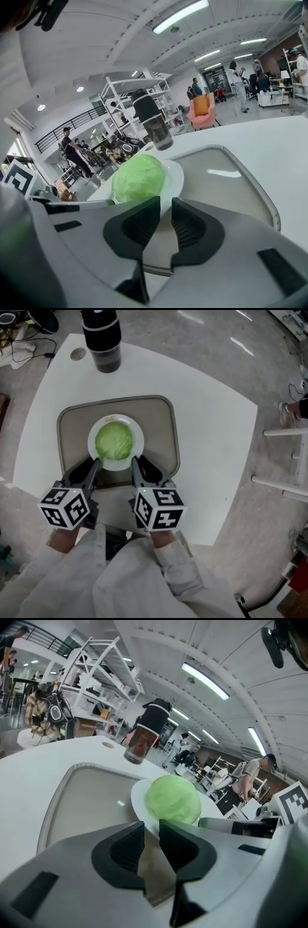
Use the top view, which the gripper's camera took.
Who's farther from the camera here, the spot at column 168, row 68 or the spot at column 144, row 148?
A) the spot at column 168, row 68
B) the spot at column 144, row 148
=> A
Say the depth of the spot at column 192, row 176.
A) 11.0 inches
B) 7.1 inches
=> B
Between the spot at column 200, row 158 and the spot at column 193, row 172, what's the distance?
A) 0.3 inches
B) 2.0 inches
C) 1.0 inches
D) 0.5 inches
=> B
